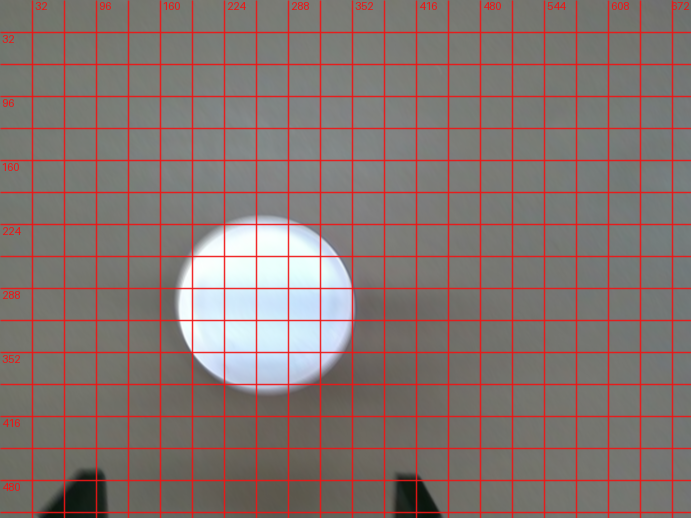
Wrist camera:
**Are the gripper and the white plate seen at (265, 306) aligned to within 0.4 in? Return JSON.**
{"value": false}

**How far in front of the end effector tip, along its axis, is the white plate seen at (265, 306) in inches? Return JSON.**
{"value_in": 14.8}

